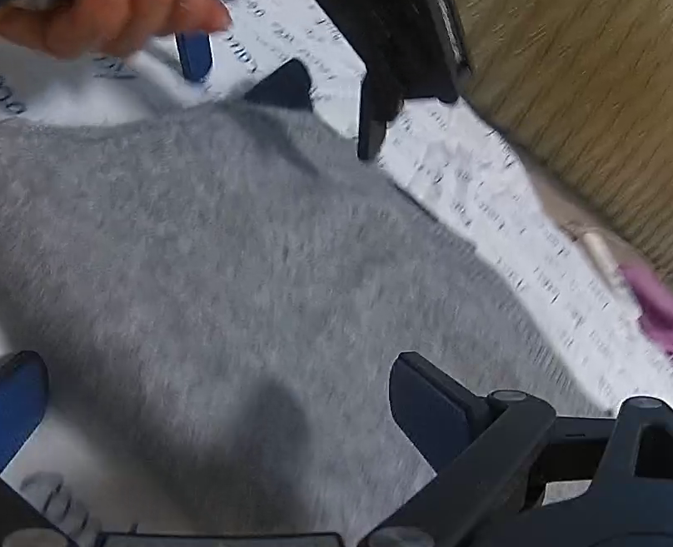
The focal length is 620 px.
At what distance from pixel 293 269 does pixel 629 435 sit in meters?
0.15

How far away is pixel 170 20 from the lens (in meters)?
0.17

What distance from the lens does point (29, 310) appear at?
5.38 inches

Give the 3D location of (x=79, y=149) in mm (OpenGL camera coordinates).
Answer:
(-77, 37, -174)

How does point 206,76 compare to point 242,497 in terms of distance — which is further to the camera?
point 206,76

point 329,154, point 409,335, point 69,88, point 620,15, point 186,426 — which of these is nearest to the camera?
point 186,426

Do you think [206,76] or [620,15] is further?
[620,15]

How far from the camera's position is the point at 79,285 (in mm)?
146

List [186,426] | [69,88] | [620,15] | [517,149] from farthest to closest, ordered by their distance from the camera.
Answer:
[517,149]
[620,15]
[69,88]
[186,426]

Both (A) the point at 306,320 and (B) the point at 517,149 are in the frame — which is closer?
(A) the point at 306,320

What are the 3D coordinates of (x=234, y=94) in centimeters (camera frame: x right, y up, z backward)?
(-5.4, 9.7, -32.6)

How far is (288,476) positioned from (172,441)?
0.04 meters

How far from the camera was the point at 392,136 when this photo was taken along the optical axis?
1.587 feet

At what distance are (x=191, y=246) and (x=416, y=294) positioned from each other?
0.12 m

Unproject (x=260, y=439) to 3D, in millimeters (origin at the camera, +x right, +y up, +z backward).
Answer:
(-19, -45, -163)

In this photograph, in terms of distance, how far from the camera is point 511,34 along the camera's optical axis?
3.540 feet

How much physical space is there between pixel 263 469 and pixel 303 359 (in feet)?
0.16

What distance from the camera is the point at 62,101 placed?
0.690 feet

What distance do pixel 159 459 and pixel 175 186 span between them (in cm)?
9.5

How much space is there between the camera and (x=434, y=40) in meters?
0.21

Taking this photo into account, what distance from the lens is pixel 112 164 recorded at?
18.1cm

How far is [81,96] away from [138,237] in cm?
8.8

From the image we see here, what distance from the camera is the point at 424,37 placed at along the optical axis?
0.21 metres
